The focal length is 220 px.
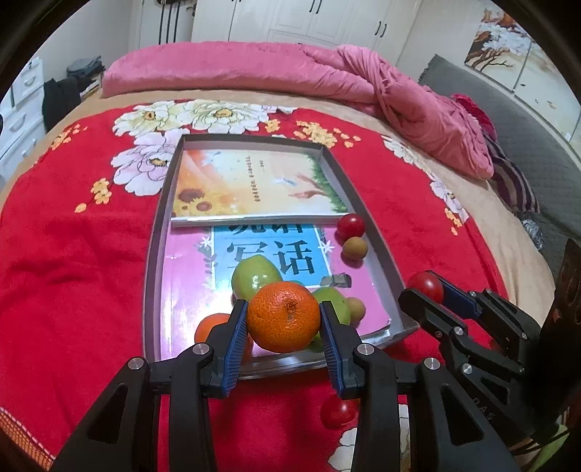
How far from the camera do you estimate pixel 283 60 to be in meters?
0.536

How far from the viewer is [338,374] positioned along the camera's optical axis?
0.224ft

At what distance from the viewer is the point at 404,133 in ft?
1.842

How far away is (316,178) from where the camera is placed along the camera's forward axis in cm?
30.5

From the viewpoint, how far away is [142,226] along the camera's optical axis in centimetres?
19.9

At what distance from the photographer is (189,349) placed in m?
0.075

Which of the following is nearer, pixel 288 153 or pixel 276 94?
pixel 288 153

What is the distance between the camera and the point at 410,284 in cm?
14.2

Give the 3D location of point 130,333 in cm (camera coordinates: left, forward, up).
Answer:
(12.8, 14.2, -7.0)

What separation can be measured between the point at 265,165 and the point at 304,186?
0.205 ft

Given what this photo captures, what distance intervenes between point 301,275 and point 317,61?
43.58 inches

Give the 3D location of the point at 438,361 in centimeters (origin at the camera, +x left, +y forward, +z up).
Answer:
(-5.7, 6.2, -4.2)

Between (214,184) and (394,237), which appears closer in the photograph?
(214,184)

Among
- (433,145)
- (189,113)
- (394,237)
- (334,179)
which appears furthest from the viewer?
(433,145)

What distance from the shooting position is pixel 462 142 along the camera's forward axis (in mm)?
503

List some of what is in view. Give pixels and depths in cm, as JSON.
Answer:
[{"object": "small red cherry tomato", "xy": [350, 226], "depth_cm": 23.9}, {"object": "small tan round fruit", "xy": [355, 248], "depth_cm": 22.9}, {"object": "loose small red fruit", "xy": [338, 414], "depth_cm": 13.7}, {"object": "round orange mandarin", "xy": [284, 317], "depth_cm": 10.0}, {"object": "crumpled pink quilt", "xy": [291, 73], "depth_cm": 52.3}, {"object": "glossy green apple", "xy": [256, 276], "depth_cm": 16.5}]

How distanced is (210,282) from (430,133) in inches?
27.43

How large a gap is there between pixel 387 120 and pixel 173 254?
2.514 feet
